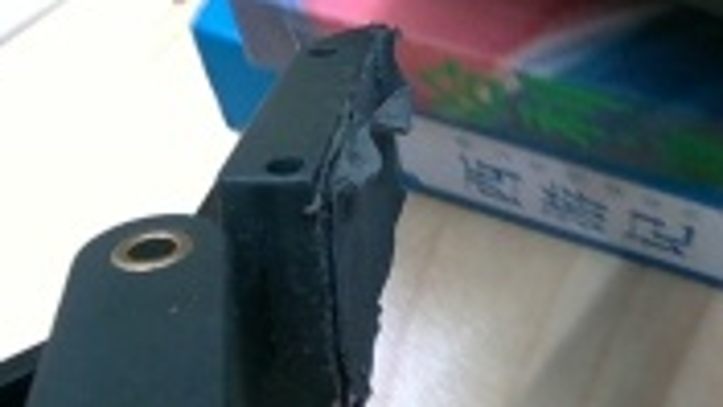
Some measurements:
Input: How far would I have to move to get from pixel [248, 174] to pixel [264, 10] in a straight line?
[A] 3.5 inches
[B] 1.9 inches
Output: B
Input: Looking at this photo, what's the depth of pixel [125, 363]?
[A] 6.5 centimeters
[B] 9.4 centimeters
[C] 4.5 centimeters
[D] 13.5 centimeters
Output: A
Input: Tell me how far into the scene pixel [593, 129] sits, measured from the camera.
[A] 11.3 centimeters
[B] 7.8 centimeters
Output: A
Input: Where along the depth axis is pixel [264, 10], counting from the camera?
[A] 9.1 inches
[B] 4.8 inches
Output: B
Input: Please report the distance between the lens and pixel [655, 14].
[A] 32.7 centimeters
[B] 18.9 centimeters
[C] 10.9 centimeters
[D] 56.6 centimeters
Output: C
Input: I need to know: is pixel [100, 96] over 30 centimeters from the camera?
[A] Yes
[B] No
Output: B
